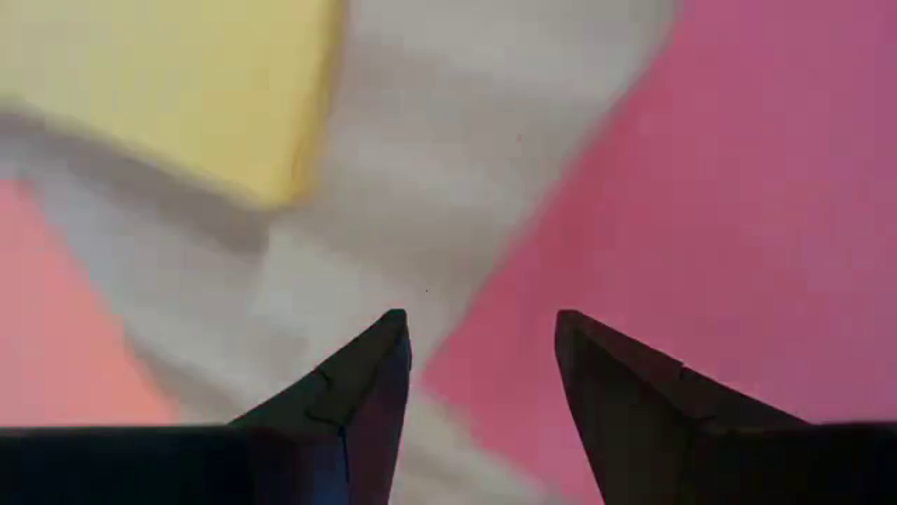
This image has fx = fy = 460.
Find: distance between gripper tips and the yellow sheet at pixel 185,77. A rough figure will do. Answer: 171 mm
How much should the end effector move right or left, up or down, and forward or back to get to the red-pink sheet at pixel 711,237? A rough figure will do. Answer: Right: 74 mm, up: 10 mm, forward: 42 mm
